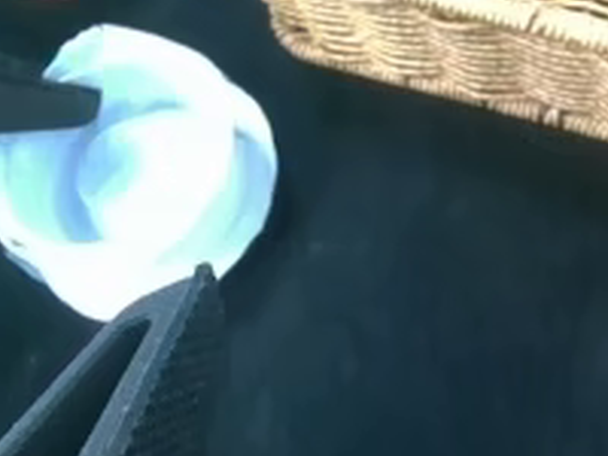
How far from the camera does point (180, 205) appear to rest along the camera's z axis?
37.4 centimetres

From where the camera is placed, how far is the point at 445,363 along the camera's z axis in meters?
0.340

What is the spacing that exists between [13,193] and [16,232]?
1.4 centimetres

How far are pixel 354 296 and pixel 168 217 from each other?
0.235ft

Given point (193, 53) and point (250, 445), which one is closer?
point (250, 445)

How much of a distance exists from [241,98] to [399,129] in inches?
2.33

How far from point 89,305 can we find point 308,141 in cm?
10.1

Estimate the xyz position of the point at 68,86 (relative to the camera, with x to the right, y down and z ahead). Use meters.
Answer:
(-0.080, -0.048, 0.382)

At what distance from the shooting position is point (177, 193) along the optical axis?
378 mm

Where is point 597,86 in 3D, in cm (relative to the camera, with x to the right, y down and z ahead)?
(9.6, -4.7, 32.1)

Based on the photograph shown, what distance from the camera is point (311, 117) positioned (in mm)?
400

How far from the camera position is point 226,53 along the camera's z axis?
42.6 cm

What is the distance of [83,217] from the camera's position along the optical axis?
38.6 centimetres

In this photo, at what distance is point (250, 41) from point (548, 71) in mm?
140

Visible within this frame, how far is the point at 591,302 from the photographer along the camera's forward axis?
33.0cm

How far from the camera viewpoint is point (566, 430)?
31.5 centimetres

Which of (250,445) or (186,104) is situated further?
(186,104)

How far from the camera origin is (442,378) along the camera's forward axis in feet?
1.109

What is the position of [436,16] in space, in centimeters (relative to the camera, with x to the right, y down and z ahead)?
(4.4, -6.8, 32.8)

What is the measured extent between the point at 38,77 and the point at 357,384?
15.5cm
